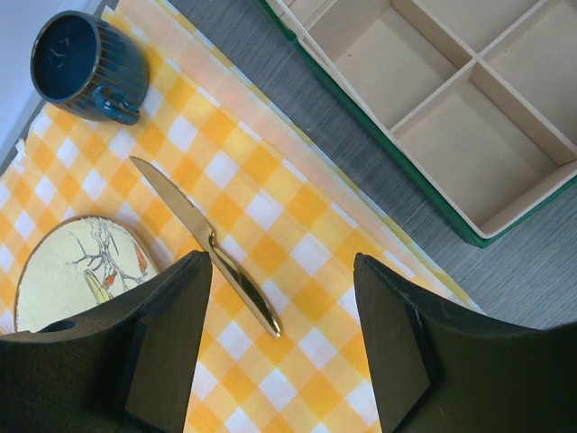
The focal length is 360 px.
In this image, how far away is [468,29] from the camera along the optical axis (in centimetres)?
23.9

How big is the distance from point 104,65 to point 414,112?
0.240 metres

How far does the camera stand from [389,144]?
219 millimetres

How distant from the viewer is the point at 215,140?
304 millimetres

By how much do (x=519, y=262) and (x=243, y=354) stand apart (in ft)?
0.713

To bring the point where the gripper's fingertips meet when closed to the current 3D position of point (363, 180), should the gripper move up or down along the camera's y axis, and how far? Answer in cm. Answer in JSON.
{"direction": "up", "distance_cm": 4.6}

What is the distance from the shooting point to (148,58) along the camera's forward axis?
32.9 cm

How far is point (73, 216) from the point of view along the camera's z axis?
1.175 ft

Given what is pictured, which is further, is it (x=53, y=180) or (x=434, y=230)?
(x=53, y=180)

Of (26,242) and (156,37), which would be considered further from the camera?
(26,242)

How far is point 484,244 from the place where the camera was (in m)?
0.188

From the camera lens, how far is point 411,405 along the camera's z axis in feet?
0.272

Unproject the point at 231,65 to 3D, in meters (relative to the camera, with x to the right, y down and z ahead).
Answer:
(-0.050, -0.131, 0.303)

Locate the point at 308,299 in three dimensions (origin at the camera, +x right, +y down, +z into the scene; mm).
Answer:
(15, 63, 275)

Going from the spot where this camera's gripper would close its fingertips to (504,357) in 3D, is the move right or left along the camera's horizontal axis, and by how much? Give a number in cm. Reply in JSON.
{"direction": "right", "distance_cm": 3.3}

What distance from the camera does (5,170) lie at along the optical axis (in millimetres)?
396

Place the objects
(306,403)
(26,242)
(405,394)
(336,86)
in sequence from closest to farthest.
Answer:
(405,394) < (336,86) < (306,403) < (26,242)

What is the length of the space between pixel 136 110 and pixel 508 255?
0.311m

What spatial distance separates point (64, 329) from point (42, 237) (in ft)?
1.237

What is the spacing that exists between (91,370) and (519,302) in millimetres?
256

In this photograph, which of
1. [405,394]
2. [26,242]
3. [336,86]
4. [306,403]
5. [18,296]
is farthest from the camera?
[26,242]

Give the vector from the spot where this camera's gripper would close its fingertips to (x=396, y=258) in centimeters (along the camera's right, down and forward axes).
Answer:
(8.0, 1.0, 10.3)

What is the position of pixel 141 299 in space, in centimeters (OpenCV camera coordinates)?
(-3.9, 2.1, 9.2)

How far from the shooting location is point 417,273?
24.8cm

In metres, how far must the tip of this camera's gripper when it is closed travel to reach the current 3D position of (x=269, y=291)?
0.145

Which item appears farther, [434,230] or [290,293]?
[290,293]

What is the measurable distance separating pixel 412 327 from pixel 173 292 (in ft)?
0.210
